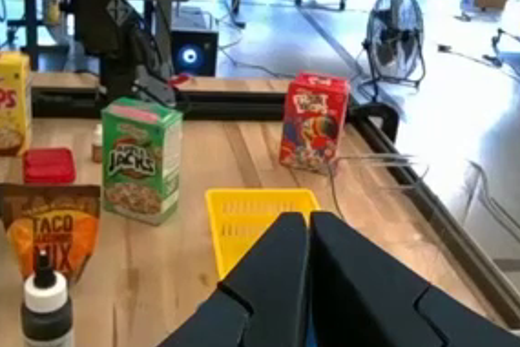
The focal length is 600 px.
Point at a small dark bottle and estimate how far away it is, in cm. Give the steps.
Pixel: (50, 338)
Edges: (23, 308), (70, 304)
Apparent span = sqrt((70 - 23)^2 + (308 - 304)^2) = 47 px
Real span: about 3.0 cm
Distance from the camera = focal length * real span / apparent span = 600 * 3.0 / 47 = 38.3 cm
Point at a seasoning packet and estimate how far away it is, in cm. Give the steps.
Pixel: (50, 210)
Edges: (7, 231), (96, 234)
Apparent span = sqrt((96 - 7)^2 + (234 - 231)^2) = 89 px
Real span: about 7.1 cm
Distance from the camera = focal length * real span / apparent span = 600 * 7.1 / 89 = 47.9 cm
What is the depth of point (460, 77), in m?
3.728
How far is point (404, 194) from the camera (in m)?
0.752
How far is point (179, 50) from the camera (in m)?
2.510
